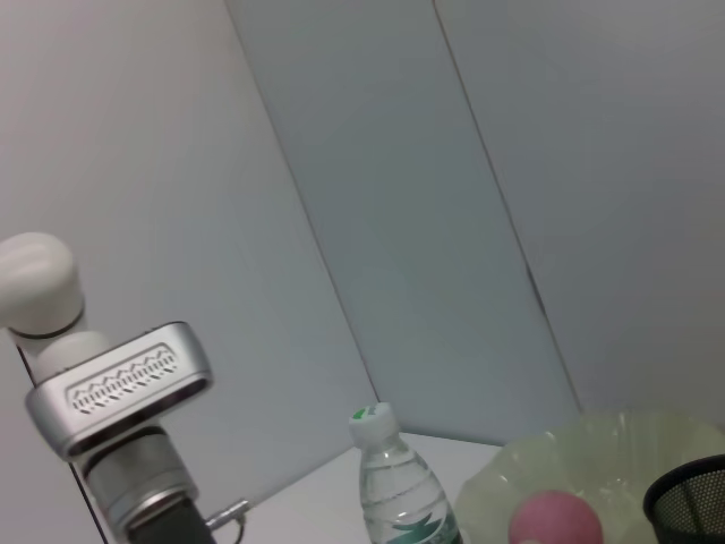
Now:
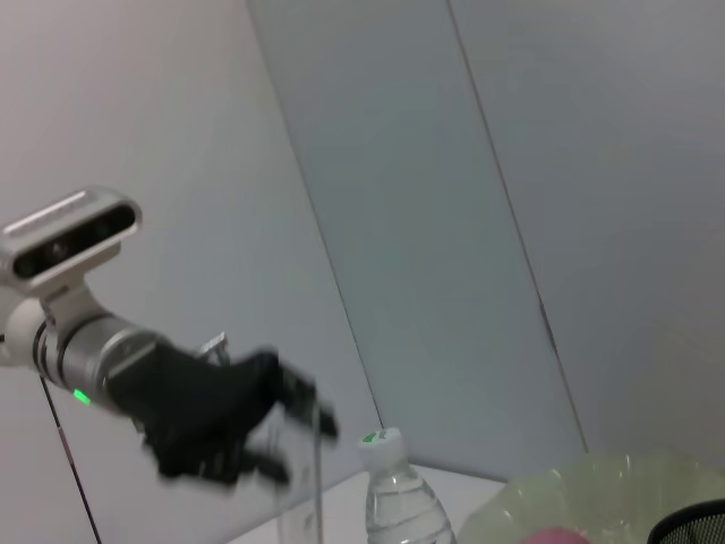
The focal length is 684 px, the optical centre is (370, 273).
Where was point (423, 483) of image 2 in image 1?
[415, 455]
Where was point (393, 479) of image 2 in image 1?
[385, 454]
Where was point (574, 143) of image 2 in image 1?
[555, 99]
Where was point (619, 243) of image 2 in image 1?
[604, 199]
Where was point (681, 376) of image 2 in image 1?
[672, 332]
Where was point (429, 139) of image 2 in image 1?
[407, 104]
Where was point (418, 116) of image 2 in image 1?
[394, 79]
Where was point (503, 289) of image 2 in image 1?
[490, 253]
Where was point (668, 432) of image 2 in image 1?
[662, 388]
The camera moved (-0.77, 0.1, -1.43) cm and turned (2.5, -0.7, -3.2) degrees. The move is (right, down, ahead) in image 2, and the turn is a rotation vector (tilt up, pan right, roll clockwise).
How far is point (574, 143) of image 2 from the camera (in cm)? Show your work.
In image 1: (555, 99)
Lens distortion: small
With the camera's turn undone = (555, 99) rotated by (-2.5, 0.7, 3.2) degrees = (571, 141)
Shift in x = 571 − 574 = -3 px, too small to triangulate
Estimated depth ≈ 58.3 cm
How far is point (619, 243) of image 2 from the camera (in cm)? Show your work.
In image 1: (604, 199)
Lens distortion: small
With the camera's turn undone = (604, 199) rotated by (-2.5, 0.7, 3.2) degrees = (616, 242)
Shift in x = 616 − 619 = -3 px, too small to triangulate
Estimated depth ≈ 57.3 cm
